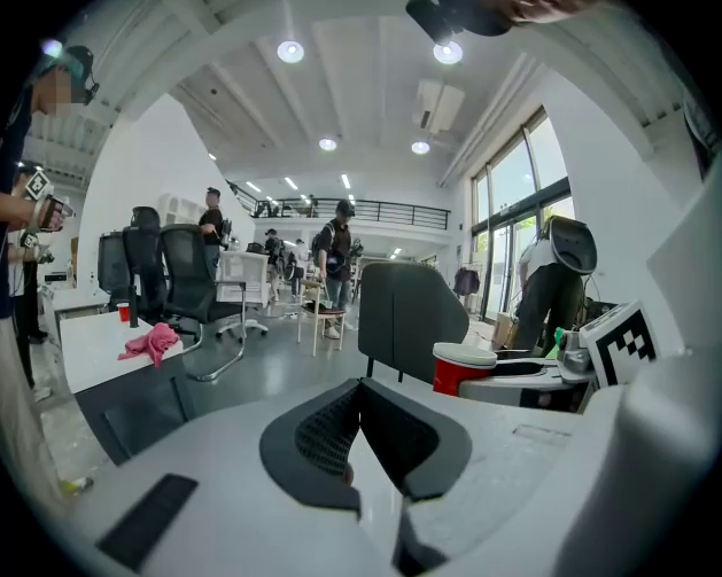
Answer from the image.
closer to camera (the spot at pixel (428, 160) vs the red cup at (463, 368)): the red cup at (463, 368)
depth gap the spot at pixel (468, 179) vs the spot at pixel (489, 318): 2.5 ft
the spot at pixel (243, 364) range from camera: 3.8 ft
the spot at pixel (341, 335) camera depth: 6.0 ft
